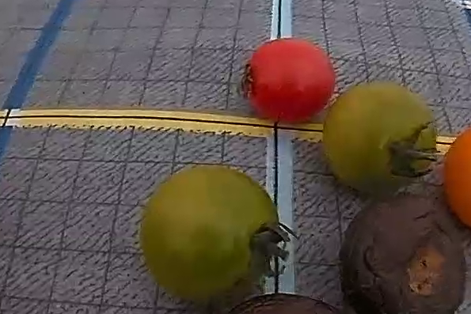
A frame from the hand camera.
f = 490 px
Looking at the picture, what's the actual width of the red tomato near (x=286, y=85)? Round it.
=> Just about 3cm.
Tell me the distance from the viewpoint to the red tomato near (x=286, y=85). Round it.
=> 16cm or so.
